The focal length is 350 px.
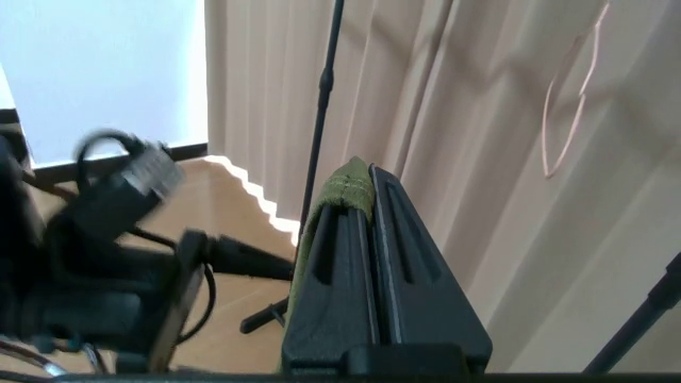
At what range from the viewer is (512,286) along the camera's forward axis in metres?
0.830

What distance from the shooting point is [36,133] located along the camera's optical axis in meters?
1.596

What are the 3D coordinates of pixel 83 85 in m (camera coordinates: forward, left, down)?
(1.604, 1.186, -0.497)

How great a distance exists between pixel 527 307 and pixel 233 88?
1.258 meters

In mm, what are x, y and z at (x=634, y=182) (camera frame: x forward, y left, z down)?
(593, -516, -16)

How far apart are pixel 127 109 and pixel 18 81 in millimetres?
417

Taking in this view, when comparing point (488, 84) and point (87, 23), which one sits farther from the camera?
point (87, 23)

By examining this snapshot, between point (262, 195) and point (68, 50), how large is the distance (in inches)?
41.57

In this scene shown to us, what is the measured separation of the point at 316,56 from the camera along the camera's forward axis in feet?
3.361

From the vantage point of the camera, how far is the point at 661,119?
548 mm

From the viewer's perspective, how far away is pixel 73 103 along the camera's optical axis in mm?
1619

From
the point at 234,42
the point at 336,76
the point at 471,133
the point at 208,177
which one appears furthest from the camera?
the point at 208,177

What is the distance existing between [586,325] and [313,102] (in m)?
0.916

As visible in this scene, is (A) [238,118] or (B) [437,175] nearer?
(B) [437,175]

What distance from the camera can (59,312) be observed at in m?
0.259

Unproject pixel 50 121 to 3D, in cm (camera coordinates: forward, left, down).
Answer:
(160.4, 134.1, -32.8)

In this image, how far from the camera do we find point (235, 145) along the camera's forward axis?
61.27 inches

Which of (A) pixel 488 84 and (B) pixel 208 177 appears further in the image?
(B) pixel 208 177

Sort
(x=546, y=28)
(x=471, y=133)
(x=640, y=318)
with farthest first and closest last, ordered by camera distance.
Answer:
(x=471, y=133) > (x=546, y=28) > (x=640, y=318)

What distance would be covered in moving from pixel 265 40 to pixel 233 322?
940 millimetres

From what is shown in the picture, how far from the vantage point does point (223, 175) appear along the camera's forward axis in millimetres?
1793

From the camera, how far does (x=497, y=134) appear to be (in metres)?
0.729

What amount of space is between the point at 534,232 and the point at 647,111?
0.991 ft
